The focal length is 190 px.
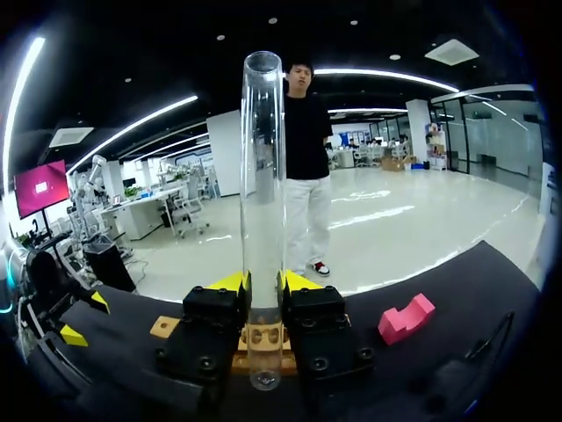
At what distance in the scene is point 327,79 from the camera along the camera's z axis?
141.53 inches

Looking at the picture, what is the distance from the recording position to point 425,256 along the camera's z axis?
125.8 centimetres

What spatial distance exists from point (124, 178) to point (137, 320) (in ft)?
23.192

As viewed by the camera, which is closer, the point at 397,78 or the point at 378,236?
the point at 378,236

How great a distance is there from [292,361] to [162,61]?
10.721 feet

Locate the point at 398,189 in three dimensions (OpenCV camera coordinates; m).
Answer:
(2.667, -0.315, 3.182)

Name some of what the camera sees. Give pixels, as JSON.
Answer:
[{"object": "clear glass test tube", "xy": [263, 176]}]

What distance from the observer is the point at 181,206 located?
3.083m

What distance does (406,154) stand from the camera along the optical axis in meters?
4.732

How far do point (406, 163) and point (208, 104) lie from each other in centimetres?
582.4

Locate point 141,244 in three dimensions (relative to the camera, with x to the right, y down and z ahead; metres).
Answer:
(-2.263, 0.712, 2.670)

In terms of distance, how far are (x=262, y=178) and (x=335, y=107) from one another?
6.404 m

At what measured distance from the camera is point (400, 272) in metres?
1.211

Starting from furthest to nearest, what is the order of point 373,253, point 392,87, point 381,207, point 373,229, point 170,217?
point 392,87 → point 170,217 → point 381,207 → point 373,229 → point 373,253

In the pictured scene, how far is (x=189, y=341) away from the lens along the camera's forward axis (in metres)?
0.052

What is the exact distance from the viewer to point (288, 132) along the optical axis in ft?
3.539

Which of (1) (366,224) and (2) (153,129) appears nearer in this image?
(1) (366,224)

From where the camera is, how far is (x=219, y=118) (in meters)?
4.616
